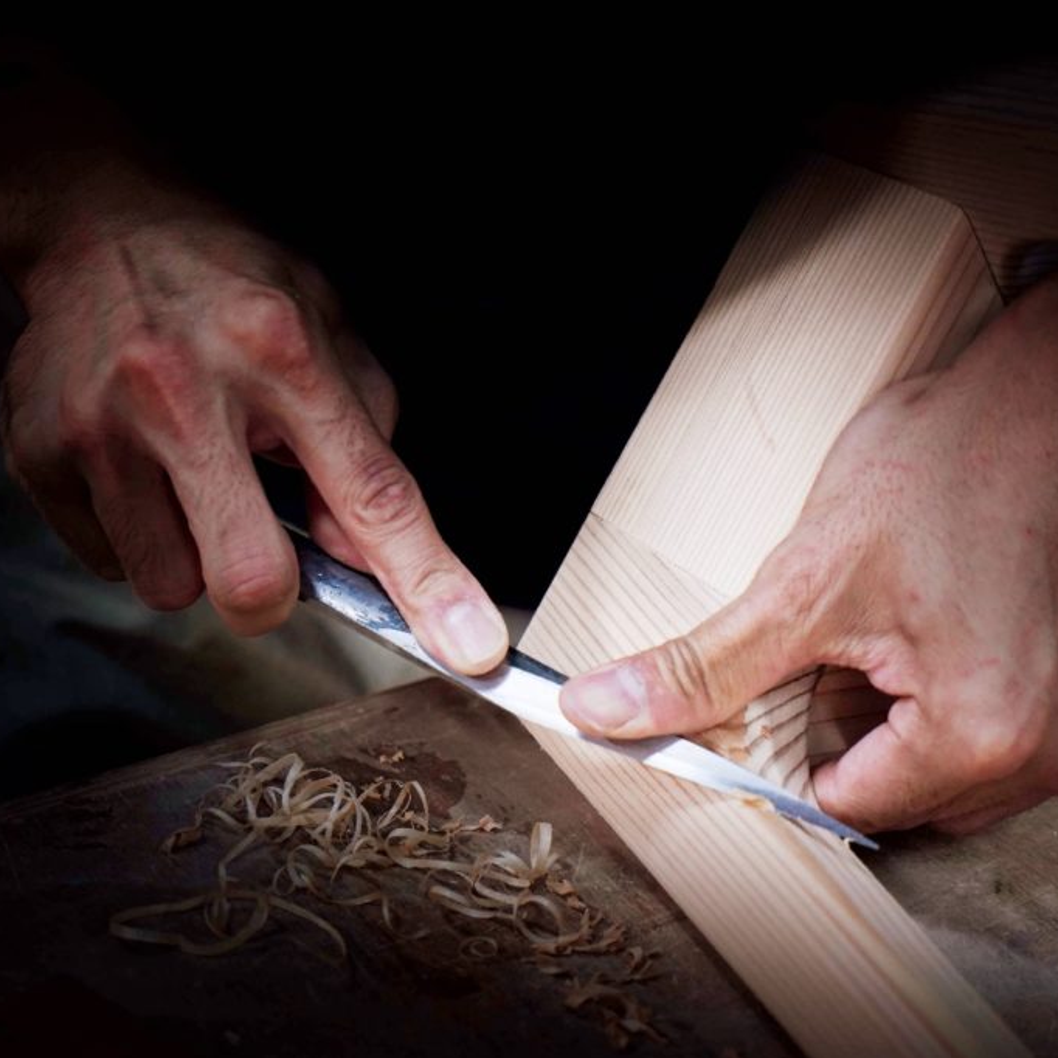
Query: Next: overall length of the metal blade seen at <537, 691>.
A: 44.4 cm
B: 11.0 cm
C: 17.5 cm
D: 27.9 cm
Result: C
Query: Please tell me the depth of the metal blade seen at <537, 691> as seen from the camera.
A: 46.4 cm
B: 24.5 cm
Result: A
